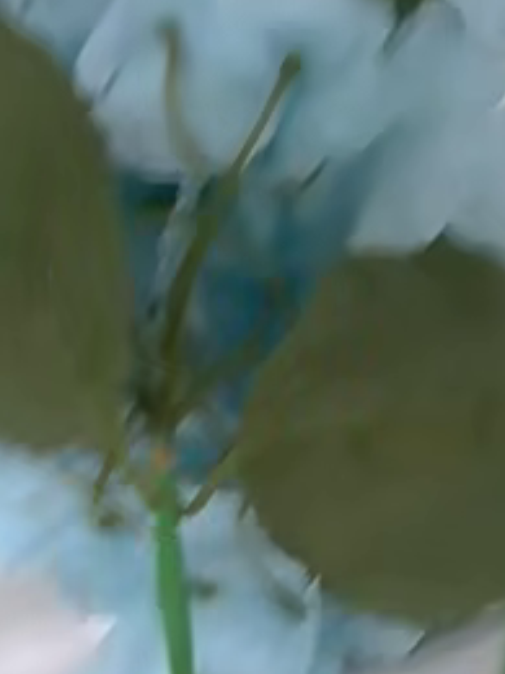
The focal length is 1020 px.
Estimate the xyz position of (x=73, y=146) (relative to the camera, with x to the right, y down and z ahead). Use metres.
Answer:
(-0.030, -0.032, 0.180)

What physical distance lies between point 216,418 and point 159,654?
0.247ft

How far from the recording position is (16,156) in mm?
182

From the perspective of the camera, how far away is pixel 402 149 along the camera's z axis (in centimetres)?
20.6

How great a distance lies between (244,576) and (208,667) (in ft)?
0.082

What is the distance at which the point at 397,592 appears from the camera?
0.708 ft

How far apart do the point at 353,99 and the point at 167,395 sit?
2.64 inches

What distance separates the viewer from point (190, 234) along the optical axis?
0.652ft

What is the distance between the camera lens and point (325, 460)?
0.679ft

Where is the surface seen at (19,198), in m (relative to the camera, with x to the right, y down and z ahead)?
(-0.040, -0.024, 0.184)

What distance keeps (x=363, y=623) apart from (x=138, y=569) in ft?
0.185

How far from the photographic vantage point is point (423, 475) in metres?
0.215

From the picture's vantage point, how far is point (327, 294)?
199 mm

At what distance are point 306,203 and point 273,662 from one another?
0.341 feet

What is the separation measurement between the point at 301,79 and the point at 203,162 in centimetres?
2.4

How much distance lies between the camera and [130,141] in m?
0.200

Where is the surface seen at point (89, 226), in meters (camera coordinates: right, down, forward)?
(-0.028, -0.018, 0.180)

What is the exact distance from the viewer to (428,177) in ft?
0.683
